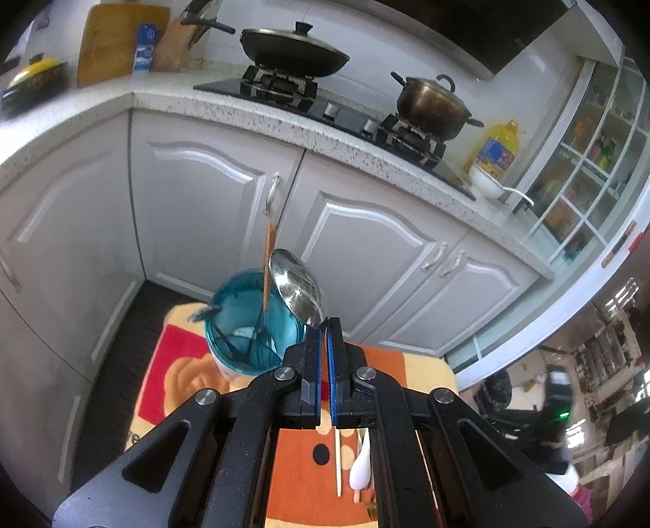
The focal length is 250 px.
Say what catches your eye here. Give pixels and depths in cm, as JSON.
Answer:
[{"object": "steel spoon", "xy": [296, 288], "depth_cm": 11.8}, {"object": "teal-lined white cup", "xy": [252, 325], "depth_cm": 31.5}]

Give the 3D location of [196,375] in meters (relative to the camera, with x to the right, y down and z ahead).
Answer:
(-0.183, 0.161, 0.308)

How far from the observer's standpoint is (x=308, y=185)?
524 millimetres

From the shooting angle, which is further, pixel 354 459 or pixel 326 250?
pixel 326 250

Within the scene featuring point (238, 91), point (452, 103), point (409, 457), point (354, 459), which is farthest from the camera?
point (452, 103)

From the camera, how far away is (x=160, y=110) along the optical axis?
0.37 m

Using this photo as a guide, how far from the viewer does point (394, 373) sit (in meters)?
0.43

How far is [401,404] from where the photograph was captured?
65mm

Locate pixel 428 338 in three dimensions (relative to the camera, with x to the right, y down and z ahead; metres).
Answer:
(0.444, 0.301, 0.945)

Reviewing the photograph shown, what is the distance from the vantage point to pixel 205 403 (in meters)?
0.06

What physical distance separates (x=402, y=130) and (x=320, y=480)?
0.88 metres

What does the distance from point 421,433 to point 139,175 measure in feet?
2.42

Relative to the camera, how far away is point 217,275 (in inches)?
29.59

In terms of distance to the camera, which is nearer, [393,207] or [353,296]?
[393,207]

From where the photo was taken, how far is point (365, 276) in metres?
0.71

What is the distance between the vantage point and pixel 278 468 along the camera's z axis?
25.7 centimetres

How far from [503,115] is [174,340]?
1371mm

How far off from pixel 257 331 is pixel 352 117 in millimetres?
628
